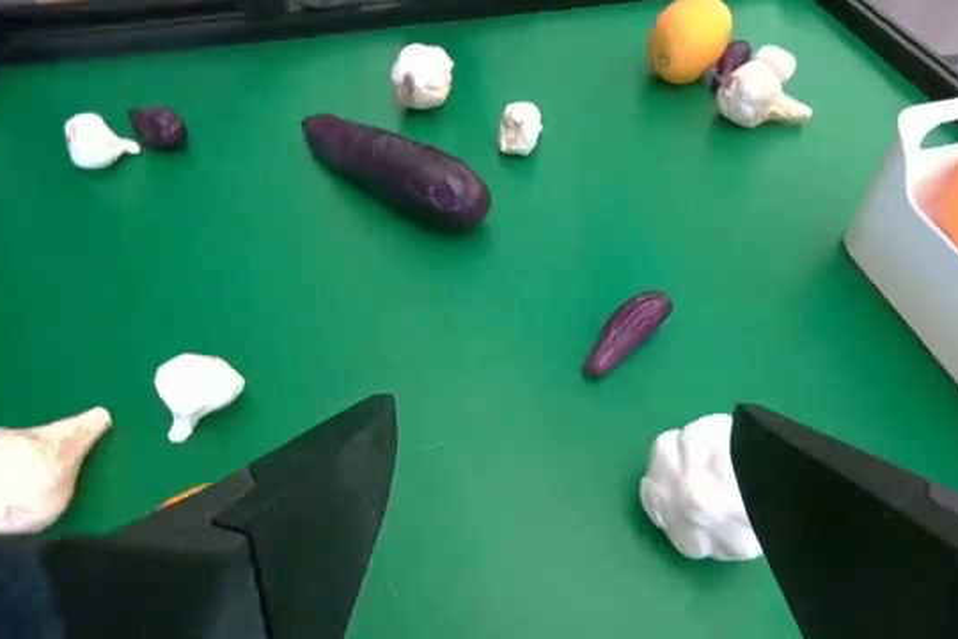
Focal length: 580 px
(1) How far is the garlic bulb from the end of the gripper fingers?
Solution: 129 mm
